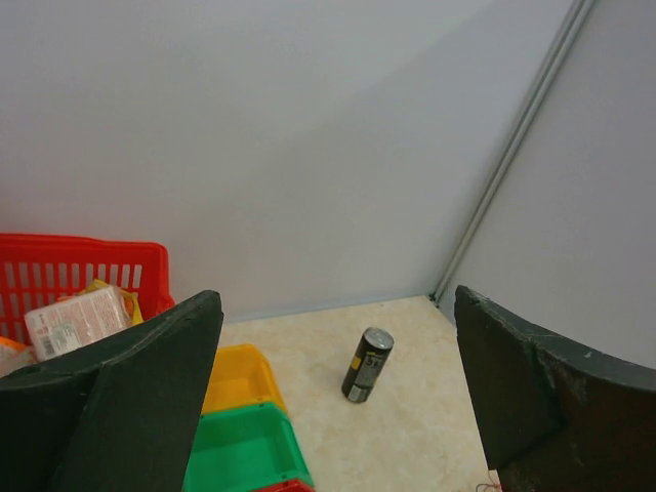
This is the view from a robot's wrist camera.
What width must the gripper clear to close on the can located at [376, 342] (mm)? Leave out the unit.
54
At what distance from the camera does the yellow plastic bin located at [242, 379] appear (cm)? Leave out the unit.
72.3
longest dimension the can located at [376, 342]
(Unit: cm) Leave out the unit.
14.8
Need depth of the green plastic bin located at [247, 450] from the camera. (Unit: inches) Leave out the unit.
24.3
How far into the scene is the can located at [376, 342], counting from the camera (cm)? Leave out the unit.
69.1
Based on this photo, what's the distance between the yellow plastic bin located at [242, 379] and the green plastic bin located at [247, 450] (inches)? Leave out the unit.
5.3
